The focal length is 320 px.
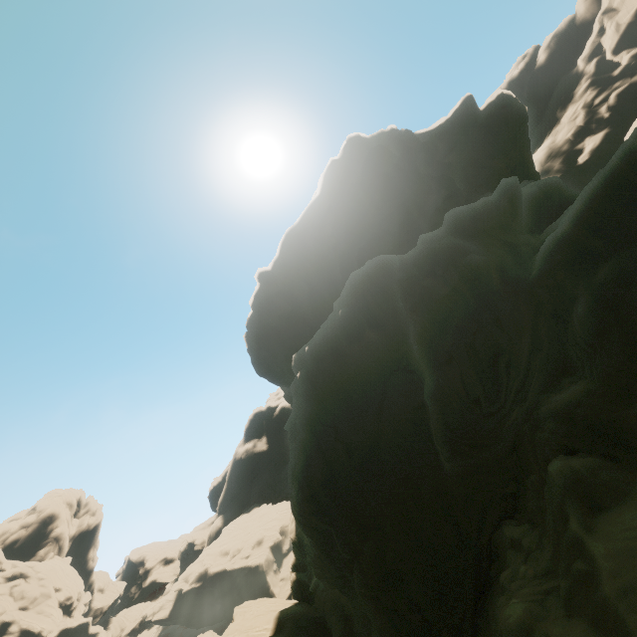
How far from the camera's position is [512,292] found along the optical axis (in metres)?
15.1

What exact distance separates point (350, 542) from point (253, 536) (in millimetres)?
68713

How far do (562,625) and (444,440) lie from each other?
663 cm

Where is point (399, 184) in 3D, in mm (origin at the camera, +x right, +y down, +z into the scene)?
(8978, -14816, 35250)

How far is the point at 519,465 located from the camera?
15.0m

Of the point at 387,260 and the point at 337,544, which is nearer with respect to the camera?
the point at 337,544

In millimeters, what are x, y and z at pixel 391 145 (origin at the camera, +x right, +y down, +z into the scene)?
(9101, -21484, 39625)

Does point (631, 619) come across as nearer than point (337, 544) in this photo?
Yes

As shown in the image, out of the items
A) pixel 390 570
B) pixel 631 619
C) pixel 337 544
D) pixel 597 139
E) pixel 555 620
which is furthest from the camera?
pixel 597 139

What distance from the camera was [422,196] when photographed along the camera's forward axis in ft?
118

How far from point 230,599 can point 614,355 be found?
79.5 metres

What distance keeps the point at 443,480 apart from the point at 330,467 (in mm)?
5485

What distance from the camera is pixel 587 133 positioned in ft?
210

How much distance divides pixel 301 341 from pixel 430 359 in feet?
91.9

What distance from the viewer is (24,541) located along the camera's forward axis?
7775cm

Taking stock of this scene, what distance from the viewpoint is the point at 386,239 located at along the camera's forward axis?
3422 cm

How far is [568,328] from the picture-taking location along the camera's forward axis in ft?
46.9

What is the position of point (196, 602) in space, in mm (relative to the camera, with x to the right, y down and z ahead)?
(-24787, 57769, 64750)

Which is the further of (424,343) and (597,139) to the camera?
(597,139)

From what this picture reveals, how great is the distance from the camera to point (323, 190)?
39062mm

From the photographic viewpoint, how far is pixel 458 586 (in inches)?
584

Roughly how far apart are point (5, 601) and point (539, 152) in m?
142

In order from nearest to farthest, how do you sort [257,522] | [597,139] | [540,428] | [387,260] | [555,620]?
[555,620]
[540,428]
[387,260]
[597,139]
[257,522]
